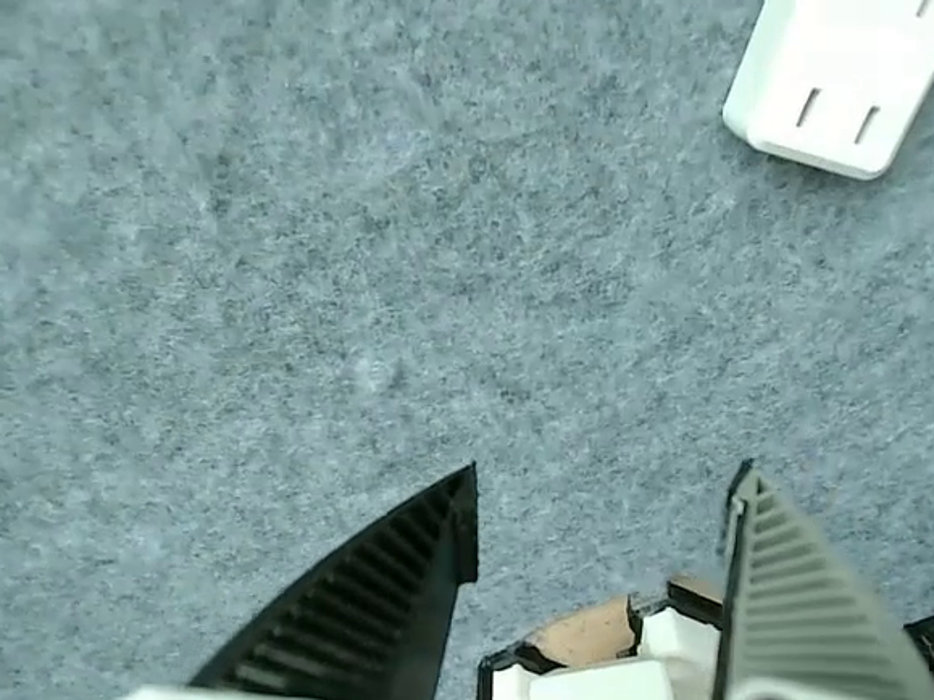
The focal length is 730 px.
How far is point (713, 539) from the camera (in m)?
0.214
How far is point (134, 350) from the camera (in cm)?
17.9
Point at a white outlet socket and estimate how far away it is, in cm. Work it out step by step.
Location: (849, 71)
Endpoints: (753, 32), (923, 98)
Size in pixels = √((923 - 753)² + (98 - 32)²) = 182 px
Real size ≈ 3.3 cm
Distance from the camera = focal length · real size / size in pixels = 730 · 3.3 / 182 = 13.2 cm
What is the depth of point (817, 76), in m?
0.128
